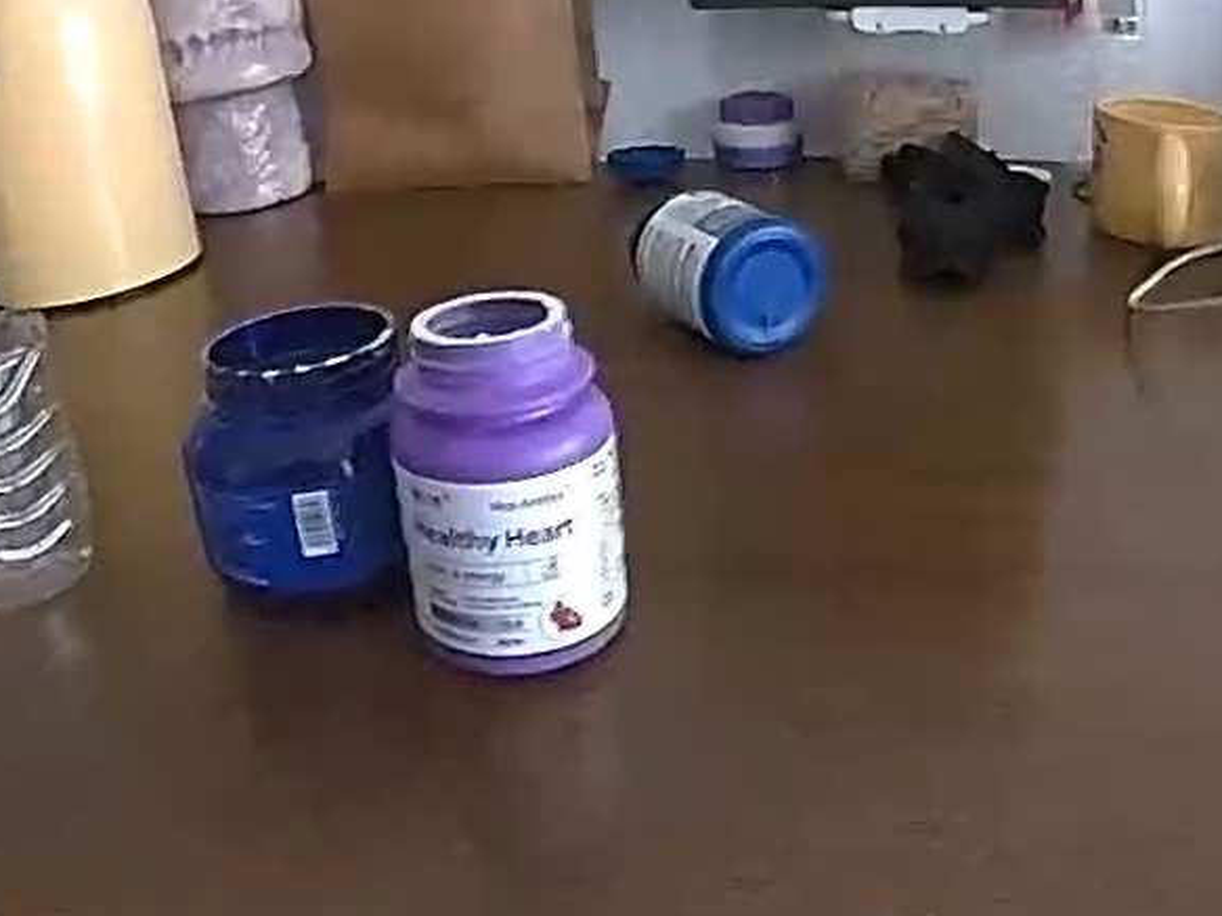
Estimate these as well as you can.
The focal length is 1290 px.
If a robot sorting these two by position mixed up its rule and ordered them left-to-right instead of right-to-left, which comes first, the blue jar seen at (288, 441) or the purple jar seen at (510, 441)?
The blue jar

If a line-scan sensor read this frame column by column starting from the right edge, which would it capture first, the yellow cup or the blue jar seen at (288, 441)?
The yellow cup

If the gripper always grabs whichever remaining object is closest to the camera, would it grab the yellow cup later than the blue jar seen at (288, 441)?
Yes

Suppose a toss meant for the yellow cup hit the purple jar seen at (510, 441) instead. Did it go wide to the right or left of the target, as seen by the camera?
Left

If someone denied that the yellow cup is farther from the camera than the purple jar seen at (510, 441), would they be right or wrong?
Wrong

